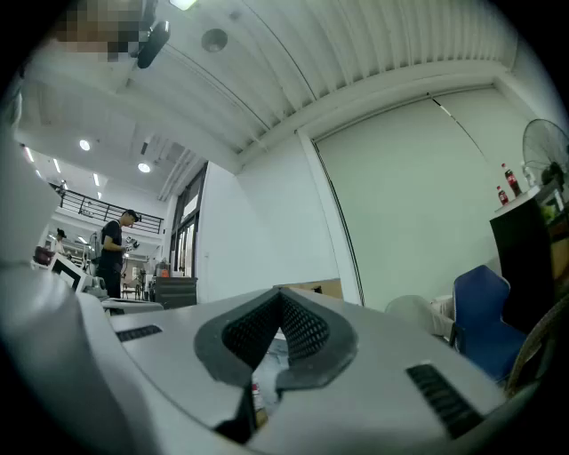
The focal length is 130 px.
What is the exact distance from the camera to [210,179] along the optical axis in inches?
103.92

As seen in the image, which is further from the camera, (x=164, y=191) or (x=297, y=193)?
(x=164, y=191)

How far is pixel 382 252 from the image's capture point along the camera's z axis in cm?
93.4

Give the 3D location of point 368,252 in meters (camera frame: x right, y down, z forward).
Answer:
(0.708, 0.229, 0.998)

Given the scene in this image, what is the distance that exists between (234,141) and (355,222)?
6.444ft

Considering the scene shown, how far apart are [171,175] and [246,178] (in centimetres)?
473.6

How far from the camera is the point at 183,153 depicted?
3549 millimetres

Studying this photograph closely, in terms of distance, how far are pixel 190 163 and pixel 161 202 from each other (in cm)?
319.6

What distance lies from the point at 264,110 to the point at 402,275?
2265 mm

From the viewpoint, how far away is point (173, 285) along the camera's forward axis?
3.834 ft

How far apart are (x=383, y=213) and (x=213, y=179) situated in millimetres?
2890

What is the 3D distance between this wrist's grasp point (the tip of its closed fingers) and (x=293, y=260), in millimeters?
1086

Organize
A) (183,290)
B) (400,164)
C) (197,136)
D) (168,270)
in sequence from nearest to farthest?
1. (400,164)
2. (183,290)
3. (197,136)
4. (168,270)

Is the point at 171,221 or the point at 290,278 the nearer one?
the point at 290,278

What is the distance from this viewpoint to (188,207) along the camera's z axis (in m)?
3.906

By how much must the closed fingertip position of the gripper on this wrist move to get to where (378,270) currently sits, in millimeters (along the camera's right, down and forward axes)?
(772, 313, 816)

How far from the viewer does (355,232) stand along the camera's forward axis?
109.5cm

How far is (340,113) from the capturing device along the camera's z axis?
1.221 m

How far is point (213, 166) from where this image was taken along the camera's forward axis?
272.4cm

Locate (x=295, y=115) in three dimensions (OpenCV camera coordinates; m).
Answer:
(0.156, -1.388, 1.425)

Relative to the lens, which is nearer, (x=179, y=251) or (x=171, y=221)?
(x=179, y=251)

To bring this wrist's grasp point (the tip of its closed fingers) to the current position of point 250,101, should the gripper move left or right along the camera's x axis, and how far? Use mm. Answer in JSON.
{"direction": "left", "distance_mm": 390}

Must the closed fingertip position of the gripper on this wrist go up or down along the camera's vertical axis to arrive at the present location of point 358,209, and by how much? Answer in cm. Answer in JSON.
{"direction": "up", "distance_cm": 19.8}

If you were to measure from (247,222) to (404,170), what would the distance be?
1742 millimetres

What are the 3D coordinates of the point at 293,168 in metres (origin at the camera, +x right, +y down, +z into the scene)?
(0.115, -0.625, 1.405)

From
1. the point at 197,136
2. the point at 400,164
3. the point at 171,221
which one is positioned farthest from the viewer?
the point at 171,221

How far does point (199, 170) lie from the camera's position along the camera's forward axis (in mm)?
4182
